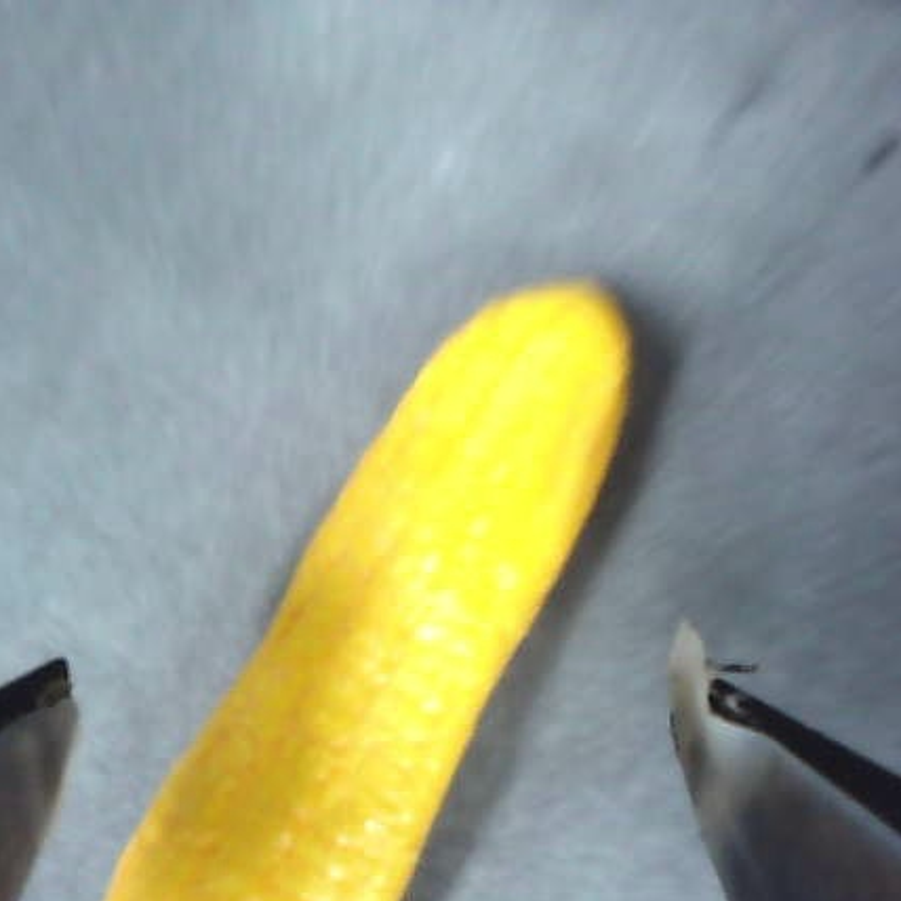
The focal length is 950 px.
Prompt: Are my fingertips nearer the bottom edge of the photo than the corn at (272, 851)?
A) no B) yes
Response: A) no

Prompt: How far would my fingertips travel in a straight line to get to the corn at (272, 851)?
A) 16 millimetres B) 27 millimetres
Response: B) 27 millimetres

